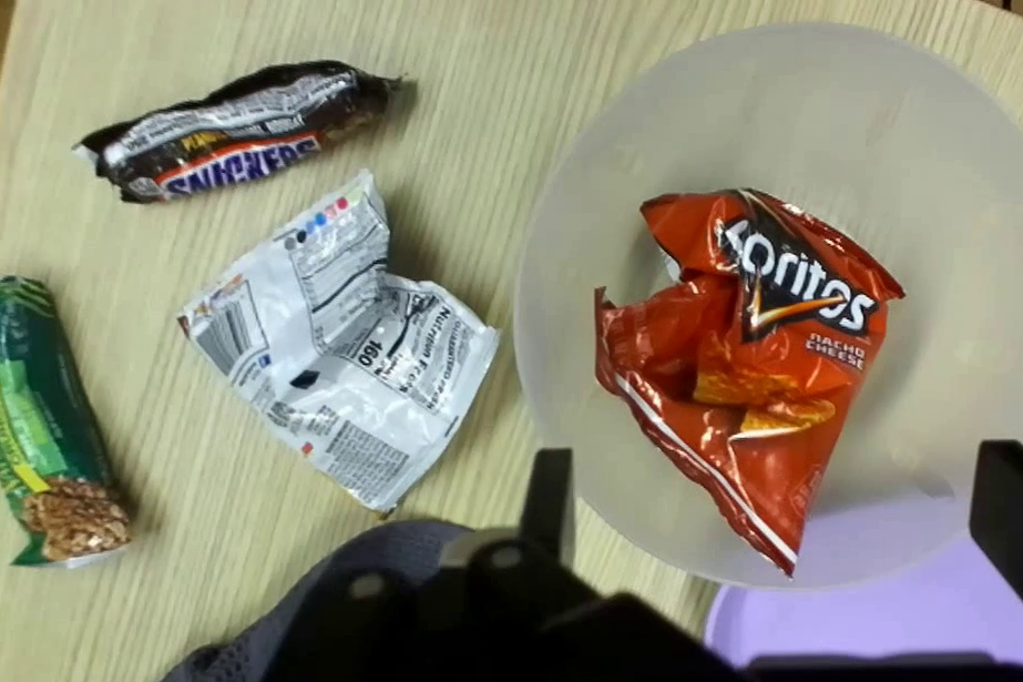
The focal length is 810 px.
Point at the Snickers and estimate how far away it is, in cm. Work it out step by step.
Location: (242, 133)
Edge pixels: (108, 181), (385, 77)
Span in pixels = sqrt((385 - 108)**2 + (181 - 77)**2) = 296 px
True span ~ 12.8 cm
Depth = focal length * true span / span in pixels = 810 * 12.8 / 296 = 35.0 cm
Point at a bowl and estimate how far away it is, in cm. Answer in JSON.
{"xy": [971, 223], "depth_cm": 33.5}
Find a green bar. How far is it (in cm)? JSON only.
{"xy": [31, 409], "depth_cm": 36.8}
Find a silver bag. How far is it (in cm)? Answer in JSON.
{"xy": [353, 343], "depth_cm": 34.9}
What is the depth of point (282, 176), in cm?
37.2
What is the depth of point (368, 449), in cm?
36.0
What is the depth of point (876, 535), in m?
0.336
